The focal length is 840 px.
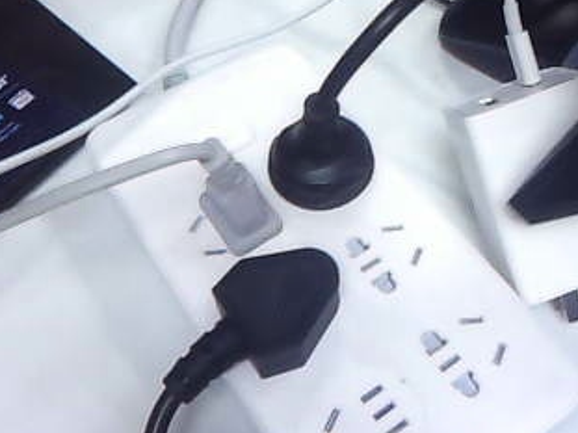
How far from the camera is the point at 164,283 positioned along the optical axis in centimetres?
32.8

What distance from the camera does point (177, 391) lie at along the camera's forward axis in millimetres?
265

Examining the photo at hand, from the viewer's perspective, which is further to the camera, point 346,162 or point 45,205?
point 346,162

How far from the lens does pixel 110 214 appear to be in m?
0.35

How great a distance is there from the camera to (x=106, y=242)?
0.34 metres

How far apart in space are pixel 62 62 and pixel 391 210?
171mm

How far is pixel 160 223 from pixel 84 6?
0.522 feet

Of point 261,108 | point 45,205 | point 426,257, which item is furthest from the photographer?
point 261,108

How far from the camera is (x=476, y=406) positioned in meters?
0.26

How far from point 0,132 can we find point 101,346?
10.5 cm

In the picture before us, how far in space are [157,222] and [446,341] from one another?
0.11 meters

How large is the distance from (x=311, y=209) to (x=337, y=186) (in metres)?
0.01

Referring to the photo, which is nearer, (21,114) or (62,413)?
(62,413)

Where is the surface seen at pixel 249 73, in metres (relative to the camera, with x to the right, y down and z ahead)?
(-0.016, -0.058, 0.338)

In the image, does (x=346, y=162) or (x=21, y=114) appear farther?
(x=21, y=114)

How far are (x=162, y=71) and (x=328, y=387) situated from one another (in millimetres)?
177

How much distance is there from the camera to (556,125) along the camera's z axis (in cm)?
27.5

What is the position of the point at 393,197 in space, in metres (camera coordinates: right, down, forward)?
(0.037, -0.006, 0.300)

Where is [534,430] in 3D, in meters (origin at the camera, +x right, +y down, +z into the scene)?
(0.072, 0.063, 0.251)

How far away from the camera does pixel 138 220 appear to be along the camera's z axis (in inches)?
12.10

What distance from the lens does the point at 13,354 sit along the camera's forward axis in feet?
1.05

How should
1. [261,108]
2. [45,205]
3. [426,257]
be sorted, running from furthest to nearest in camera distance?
[261,108] > [426,257] > [45,205]

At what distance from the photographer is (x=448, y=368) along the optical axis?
0.867 ft
